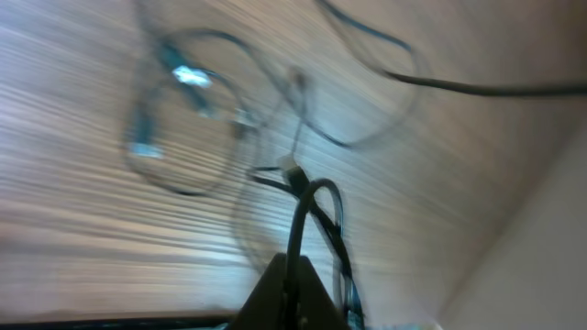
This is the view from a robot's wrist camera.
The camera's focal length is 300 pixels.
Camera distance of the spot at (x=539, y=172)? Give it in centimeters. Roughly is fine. 67
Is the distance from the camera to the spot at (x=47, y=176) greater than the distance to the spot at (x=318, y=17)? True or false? false
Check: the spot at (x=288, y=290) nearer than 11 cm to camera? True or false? true
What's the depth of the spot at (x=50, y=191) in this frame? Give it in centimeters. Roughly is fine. 25
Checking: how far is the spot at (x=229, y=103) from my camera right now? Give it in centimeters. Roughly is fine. 29
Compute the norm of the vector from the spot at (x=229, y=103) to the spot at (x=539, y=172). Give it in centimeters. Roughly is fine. 73
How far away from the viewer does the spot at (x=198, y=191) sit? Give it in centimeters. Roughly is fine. 32
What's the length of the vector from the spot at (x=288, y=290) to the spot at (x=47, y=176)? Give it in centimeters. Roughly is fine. 27
